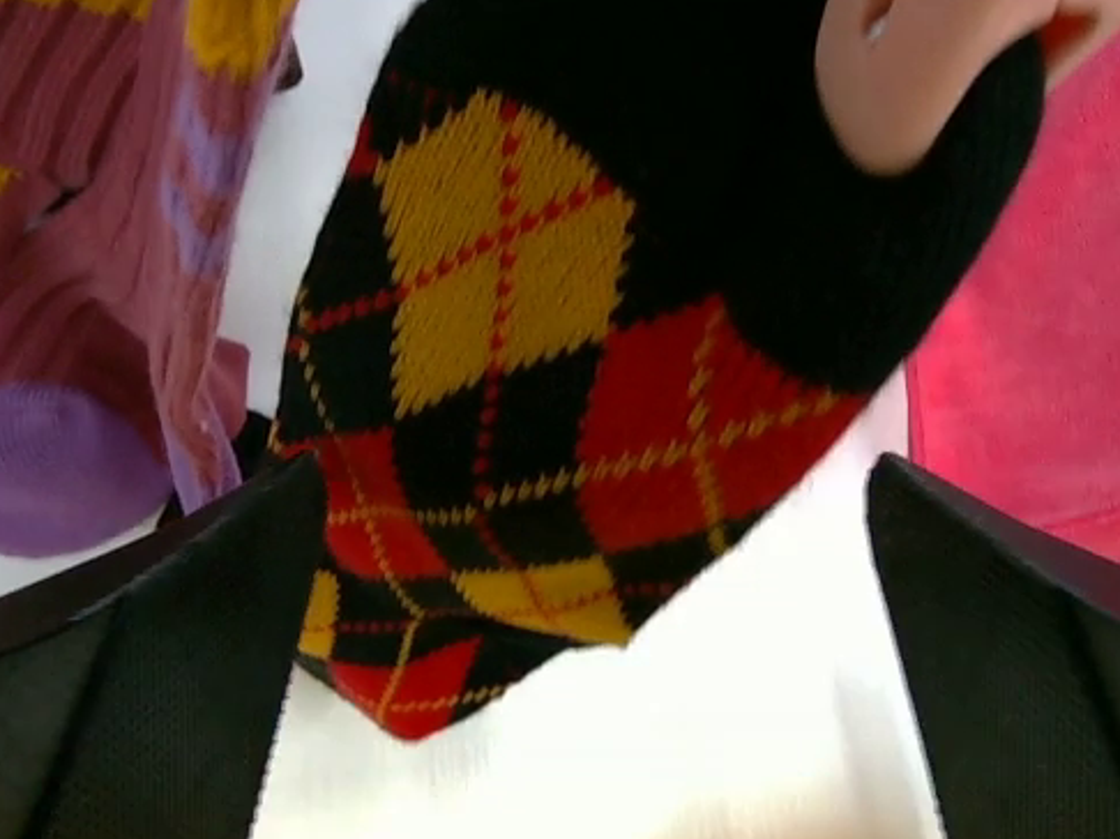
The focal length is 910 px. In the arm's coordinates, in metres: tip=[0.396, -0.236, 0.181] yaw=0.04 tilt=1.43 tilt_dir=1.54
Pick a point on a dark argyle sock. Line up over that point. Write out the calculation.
Dark argyle sock: pixel (568, 303)
Going straight down, the gripper lands at: (595, 487)
Gap right in the image ≈ -0.022 m
Gap up in the image ≈ 0.008 m
Image right, in the arm's axes = (cos(yaw), sin(yaw)) = (cos(0.04), sin(0.04)) = (0.999, 0.040)
Image up, in the arm's axes = (-sin(yaw), cos(yaw)) = (-0.040, 0.999)
Move = gap right * image right + gap up * image up = -0.022 * (0.999, 0.040) + 0.008 * (-0.040, 0.999) = (-0.022, 0.007) m
New position = tip + move = (0.396, -0.236) + (-0.022, 0.007) = (0.374, -0.229) m
Length of the move = sqrt((-0.022)^2 + 0.007^2) = 0.023 m
Lined up before the move (within 0.02 m)? 0.023 >= 0.02, so no
